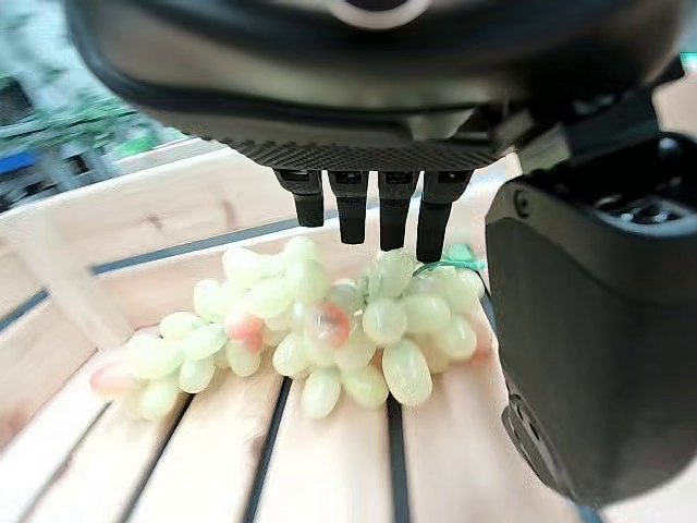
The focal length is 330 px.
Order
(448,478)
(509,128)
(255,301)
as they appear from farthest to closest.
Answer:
1. (255,301)
2. (448,478)
3. (509,128)

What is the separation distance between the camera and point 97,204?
257 millimetres

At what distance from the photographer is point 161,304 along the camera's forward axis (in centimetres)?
29.9

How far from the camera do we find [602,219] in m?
0.044

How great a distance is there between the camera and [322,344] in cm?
15.2

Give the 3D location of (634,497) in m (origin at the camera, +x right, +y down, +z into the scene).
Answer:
(0.049, 0.042, 0.060)

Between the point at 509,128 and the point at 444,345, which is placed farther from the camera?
the point at 444,345

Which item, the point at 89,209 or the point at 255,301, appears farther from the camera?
the point at 89,209

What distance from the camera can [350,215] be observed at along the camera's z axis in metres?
0.152

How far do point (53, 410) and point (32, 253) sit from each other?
0.122m

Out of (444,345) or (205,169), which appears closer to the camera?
(444,345)

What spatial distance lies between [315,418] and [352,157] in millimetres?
138

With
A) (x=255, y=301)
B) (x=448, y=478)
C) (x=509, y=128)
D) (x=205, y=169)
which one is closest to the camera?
(x=509, y=128)

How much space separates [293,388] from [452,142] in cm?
16.4

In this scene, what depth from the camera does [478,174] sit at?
0.226 meters

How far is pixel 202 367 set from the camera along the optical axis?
19.8 cm

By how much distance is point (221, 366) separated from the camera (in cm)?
21.0

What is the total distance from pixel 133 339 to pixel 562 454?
34.0cm

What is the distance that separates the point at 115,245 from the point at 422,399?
0.274 meters

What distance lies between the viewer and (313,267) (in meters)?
0.162

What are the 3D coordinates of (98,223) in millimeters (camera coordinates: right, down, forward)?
(-214, -38, 264)

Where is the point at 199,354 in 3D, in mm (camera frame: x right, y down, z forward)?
(-98, 49, 193)
